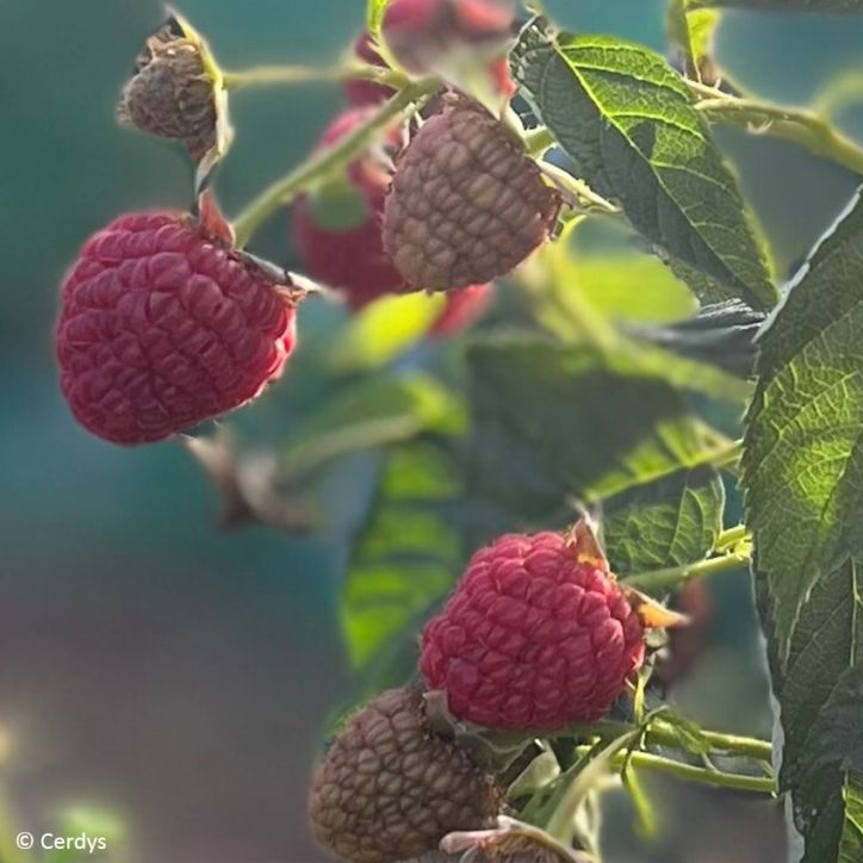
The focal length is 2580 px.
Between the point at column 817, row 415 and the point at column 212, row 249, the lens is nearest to the point at column 817, row 415.
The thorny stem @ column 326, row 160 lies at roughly 22.8 centimeters from the camera.
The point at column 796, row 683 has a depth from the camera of 20.8 centimeters.
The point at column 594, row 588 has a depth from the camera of 22.1 centimeters.
